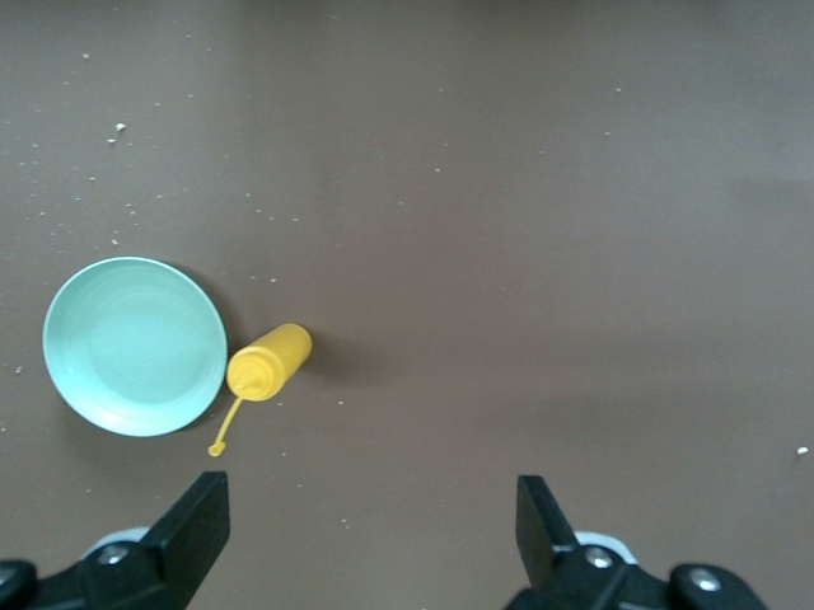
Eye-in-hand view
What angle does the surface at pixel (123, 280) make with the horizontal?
Roughly 21°.

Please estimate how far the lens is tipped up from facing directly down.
Roughly 7°.

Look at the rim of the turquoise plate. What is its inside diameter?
Roughly 0.186 m.

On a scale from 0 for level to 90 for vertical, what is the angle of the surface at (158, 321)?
Roughly 1°.

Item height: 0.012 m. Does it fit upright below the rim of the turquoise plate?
Yes.

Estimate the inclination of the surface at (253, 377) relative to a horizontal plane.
Roughly 8°.

